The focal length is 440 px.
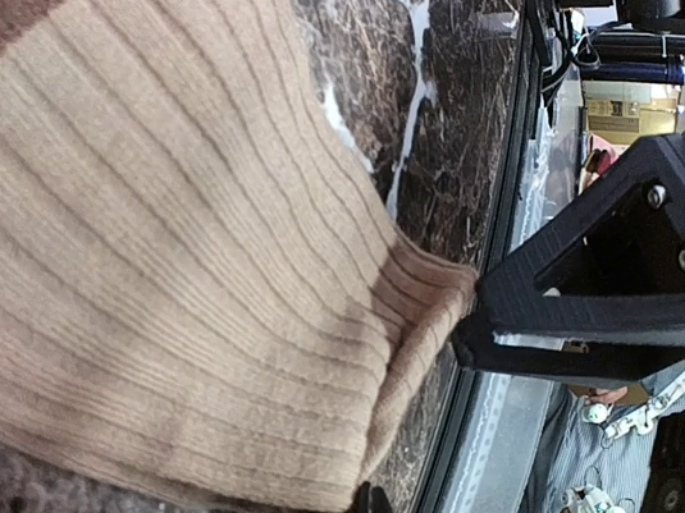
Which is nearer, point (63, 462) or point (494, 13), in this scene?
point (63, 462)

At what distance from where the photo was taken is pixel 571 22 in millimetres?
351

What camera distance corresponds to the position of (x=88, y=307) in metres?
0.055

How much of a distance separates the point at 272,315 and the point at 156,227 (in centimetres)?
3.1

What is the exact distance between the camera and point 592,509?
0.774m

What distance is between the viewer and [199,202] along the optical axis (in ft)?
0.231

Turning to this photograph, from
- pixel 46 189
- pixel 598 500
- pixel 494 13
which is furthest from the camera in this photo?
pixel 598 500

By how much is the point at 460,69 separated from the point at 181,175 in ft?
0.488

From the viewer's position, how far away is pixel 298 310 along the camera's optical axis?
0.093 meters

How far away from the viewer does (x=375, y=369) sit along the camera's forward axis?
0.101 metres

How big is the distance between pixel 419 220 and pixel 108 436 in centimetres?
11.8

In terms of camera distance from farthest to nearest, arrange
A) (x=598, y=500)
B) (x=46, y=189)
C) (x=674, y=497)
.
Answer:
(x=598, y=500), (x=674, y=497), (x=46, y=189)

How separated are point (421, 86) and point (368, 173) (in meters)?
0.048

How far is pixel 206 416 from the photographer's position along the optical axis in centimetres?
7.0

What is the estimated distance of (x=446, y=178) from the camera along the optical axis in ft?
0.548

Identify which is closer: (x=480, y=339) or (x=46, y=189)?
(x=46, y=189)

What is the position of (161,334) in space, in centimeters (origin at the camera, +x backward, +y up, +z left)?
(-6.6, -1.2, 2.9)

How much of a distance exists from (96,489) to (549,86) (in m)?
0.429

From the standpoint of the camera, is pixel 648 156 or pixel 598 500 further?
pixel 598 500

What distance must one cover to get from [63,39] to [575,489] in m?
1.099

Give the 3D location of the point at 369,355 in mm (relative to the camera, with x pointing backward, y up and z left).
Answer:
(-101, -23, -6)

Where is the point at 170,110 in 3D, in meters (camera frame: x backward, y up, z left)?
(-0.063, 0.023, 0.027)

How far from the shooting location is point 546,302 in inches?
4.36
